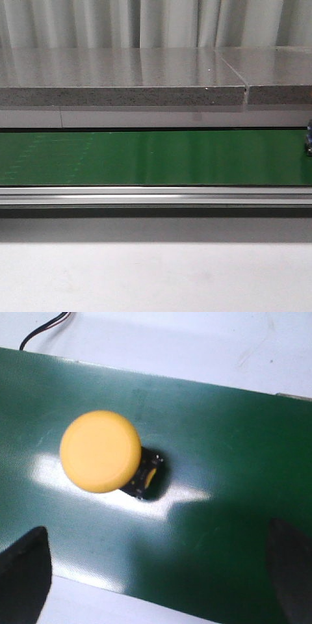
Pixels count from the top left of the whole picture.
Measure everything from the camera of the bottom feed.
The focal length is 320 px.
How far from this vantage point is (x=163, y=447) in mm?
215

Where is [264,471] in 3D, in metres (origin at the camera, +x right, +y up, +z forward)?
(0.069, -0.002, 0.205)

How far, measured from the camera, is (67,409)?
0.227 m

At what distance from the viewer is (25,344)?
0.293 meters

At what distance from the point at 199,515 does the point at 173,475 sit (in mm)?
30

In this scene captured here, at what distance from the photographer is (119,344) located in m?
0.304

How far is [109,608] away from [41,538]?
0.190 m

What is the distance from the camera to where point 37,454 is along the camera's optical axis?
0.226 m

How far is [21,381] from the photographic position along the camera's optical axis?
0.234 m

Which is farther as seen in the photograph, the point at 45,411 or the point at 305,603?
the point at 45,411

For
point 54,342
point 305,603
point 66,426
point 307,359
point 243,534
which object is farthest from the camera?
point 54,342

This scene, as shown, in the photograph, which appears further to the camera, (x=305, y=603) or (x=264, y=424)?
(x=264, y=424)

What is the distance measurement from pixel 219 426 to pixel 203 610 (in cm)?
11.6

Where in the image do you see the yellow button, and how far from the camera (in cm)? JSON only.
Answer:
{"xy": [99, 450], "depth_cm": 14.1}

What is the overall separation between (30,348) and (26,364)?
94 mm

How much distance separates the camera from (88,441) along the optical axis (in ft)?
0.468

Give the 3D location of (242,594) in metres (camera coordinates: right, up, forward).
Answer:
(0.052, -0.077, 0.198)

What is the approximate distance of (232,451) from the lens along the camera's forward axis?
0.686ft
